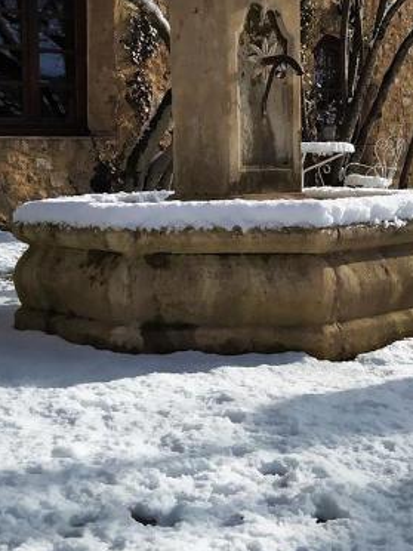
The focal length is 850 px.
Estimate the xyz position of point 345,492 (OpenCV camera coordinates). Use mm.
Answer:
(314, 480, 1931)

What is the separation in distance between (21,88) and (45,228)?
4.47 m

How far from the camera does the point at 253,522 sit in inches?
71.1

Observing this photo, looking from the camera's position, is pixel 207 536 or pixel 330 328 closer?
pixel 207 536

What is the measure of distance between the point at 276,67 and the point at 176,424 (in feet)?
6.19

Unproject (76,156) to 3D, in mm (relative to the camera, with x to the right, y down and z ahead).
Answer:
(-1128, -1050, 7454)

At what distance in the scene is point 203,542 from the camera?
1.73 meters

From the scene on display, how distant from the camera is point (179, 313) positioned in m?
2.98

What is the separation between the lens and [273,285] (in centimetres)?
291

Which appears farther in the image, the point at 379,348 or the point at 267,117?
the point at 267,117

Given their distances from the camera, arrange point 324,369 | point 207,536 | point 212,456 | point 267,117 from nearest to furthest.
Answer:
point 207,536, point 212,456, point 324,369, point 267,117

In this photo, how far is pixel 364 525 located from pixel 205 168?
2.09 metres

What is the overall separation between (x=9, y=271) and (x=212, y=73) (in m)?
2.43

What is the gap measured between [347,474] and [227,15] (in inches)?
83.8

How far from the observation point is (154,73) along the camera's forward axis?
7.79 m

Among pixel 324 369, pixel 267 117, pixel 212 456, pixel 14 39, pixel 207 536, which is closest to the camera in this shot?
pixel 207 536

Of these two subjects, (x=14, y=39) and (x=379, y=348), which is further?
(x=14, y=39)

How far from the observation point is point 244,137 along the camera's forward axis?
3.64 meters

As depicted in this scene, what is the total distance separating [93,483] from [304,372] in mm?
974

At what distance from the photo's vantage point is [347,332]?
3.00 metres

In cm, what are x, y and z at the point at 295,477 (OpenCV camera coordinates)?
(21, 46, 200)

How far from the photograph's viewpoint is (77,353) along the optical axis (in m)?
3.05

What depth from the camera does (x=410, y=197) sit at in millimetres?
3201
